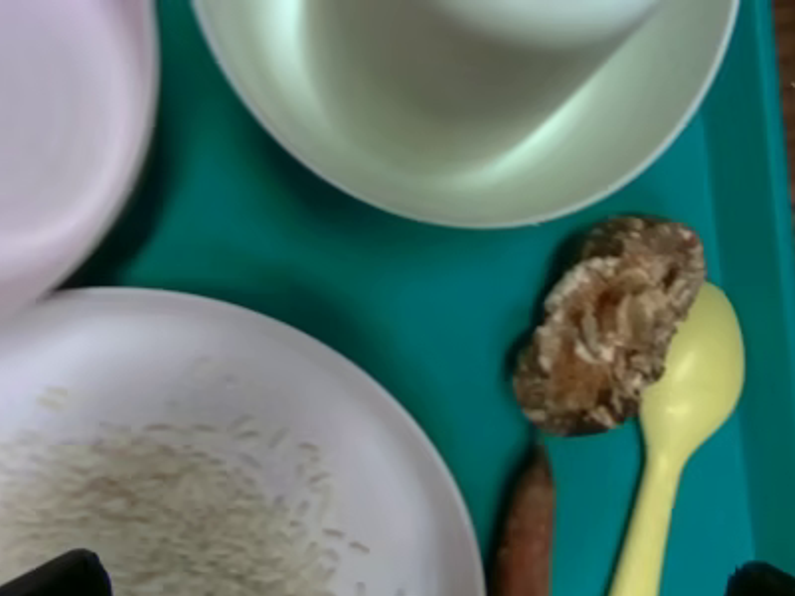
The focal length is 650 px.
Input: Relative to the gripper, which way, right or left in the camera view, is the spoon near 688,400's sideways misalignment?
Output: right
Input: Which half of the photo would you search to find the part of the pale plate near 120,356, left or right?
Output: left
